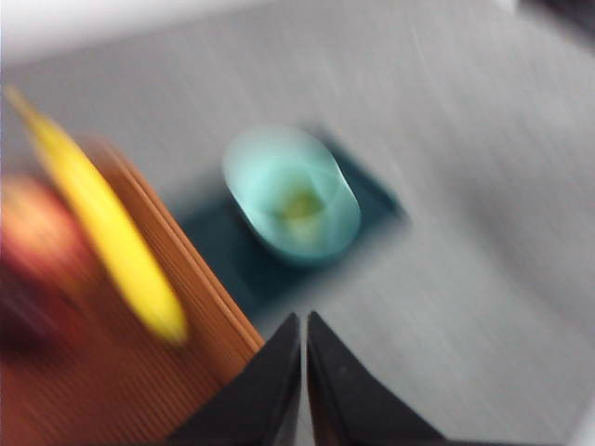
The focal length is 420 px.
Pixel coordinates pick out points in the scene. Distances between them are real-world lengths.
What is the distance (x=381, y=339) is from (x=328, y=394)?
13.53 inches

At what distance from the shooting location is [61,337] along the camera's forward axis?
343 mm

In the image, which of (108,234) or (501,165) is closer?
(108,234)

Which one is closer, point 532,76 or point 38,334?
point 38,334

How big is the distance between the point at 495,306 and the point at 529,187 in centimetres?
21.8

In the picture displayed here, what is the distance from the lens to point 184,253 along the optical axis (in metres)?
0.372

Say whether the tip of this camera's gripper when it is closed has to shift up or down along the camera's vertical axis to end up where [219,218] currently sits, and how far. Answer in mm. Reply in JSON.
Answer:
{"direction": "up", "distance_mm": 35}

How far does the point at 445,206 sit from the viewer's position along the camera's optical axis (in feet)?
1.763

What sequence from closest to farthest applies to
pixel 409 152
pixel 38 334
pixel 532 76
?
pixel 38 334 < pixel 409 152 < pixel 532 76

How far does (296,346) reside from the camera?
10.2cm

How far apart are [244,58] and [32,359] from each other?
531 millimetres

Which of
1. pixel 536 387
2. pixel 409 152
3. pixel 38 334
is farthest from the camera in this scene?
pixel 409 152

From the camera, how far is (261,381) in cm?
8.4

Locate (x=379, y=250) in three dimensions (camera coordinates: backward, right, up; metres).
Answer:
(-0.479, 0.086, -0.031)

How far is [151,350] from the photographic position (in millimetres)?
371

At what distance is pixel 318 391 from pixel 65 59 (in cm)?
69.6

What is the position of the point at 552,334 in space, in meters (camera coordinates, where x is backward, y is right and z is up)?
(-0.433, 0.253, -0.114)

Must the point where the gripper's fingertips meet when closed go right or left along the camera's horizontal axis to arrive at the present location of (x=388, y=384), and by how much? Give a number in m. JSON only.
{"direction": "right", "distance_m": 0.074}

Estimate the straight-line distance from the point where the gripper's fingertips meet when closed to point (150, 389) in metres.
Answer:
0.283

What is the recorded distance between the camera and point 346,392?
0.079 m

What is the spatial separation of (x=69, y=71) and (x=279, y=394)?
67.8 centimetres

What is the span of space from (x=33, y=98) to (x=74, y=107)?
0.182ft

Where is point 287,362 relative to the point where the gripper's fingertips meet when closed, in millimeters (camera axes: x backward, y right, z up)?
(32, -5, 0)

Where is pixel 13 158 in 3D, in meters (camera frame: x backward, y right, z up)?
(-0.504, -0.346, 0.078)

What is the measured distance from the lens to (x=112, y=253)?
378 mm

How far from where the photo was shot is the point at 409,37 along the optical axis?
2.594 ft

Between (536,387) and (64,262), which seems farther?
(536,387)
